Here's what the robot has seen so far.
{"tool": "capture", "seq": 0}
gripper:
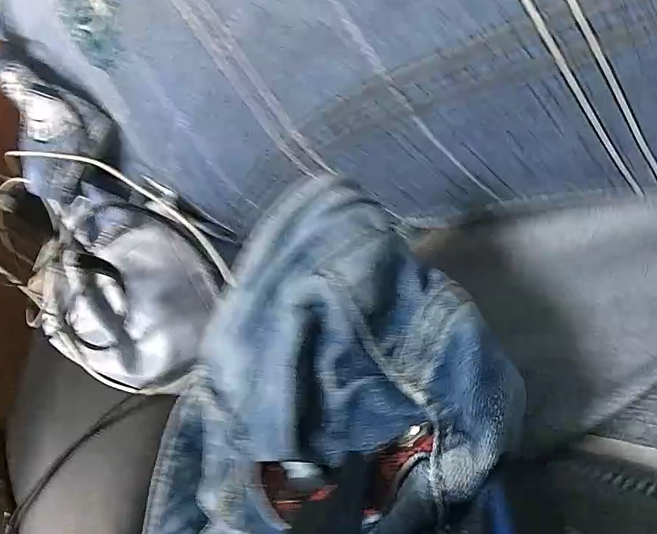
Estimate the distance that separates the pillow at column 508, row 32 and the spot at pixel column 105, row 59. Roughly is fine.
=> 0.29 m
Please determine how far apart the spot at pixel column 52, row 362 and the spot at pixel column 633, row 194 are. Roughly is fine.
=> 0.46 m
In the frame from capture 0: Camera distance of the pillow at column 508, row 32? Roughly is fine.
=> 0.14 m
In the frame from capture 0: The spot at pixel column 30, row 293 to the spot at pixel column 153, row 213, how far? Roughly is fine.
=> 0.20 m
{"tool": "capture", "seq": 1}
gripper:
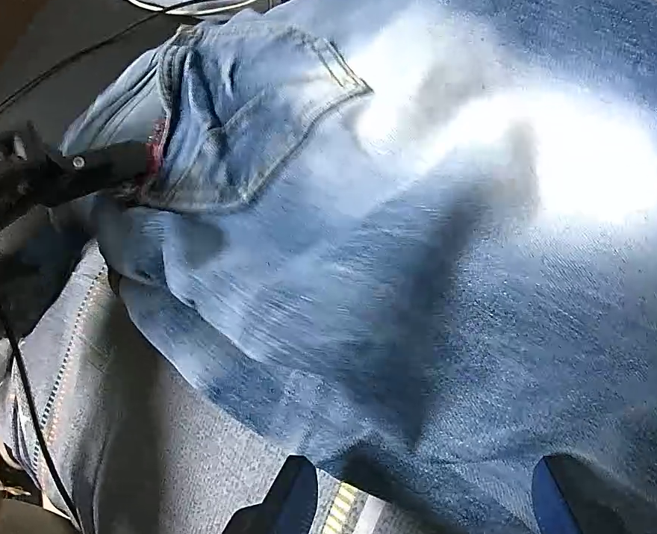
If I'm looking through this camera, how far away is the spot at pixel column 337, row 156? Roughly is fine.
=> 0.16 m
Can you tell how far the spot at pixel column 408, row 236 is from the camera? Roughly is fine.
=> 0.14 m
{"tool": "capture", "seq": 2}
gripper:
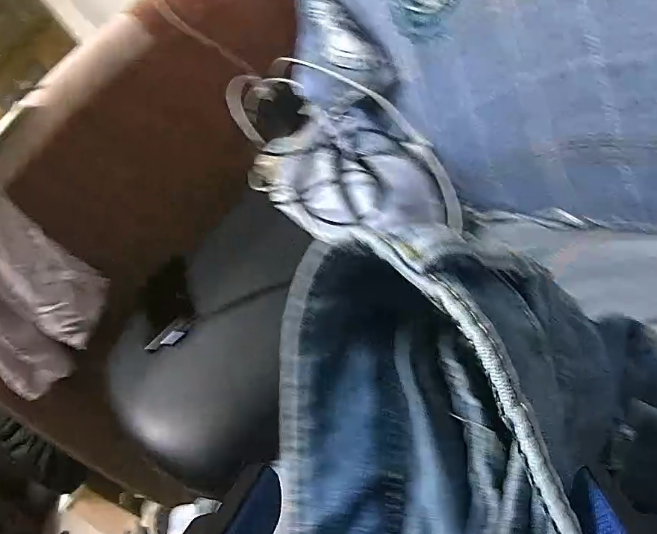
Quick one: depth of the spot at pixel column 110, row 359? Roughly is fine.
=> 0.59 m
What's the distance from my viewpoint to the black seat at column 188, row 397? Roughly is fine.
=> 0.46 m
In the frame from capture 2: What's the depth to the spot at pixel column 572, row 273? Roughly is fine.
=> 0.35 m
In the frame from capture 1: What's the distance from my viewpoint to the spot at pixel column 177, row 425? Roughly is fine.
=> 0.19 m
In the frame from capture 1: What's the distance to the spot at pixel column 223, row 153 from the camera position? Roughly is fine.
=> 0.18 m
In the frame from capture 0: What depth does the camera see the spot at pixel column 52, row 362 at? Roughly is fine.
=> 0.38 m
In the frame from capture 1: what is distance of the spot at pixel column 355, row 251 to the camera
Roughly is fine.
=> 0.14 m
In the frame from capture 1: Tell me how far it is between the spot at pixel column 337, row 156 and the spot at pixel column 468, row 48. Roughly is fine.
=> 0.06 m
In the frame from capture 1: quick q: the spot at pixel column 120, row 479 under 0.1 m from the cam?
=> no
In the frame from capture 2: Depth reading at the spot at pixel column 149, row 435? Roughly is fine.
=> 0.46 m
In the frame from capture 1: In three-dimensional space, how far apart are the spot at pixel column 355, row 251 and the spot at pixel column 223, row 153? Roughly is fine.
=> 0.08 m
